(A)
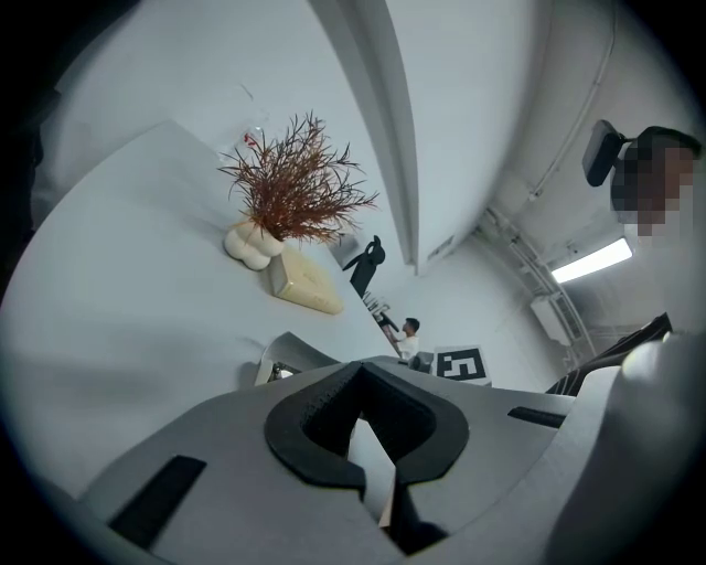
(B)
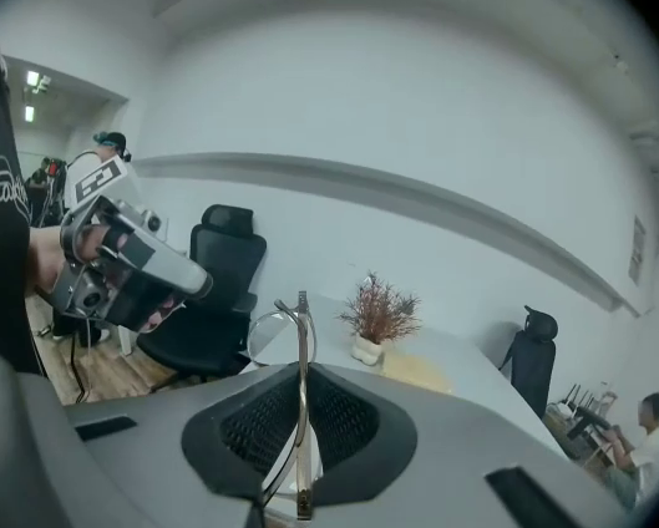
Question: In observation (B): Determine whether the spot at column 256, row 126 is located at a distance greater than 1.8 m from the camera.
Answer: No

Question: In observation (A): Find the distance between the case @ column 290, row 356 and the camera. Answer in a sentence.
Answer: The distance between the camera and the case @ column 290, row 356 comes out to 0.21 m.

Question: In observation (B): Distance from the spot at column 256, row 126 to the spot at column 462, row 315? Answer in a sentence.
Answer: A string stretched from the spot at column 462, row 315 to the spot at column 256, row 126 would measure 1.68 m.

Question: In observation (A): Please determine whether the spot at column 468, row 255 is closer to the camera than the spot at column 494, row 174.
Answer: No

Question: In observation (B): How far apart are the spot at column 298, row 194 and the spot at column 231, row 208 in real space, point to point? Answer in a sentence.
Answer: Measured point to point, the spot at column 298, row 194 and the spot at column 231, row 208 are 0.44 m apart.

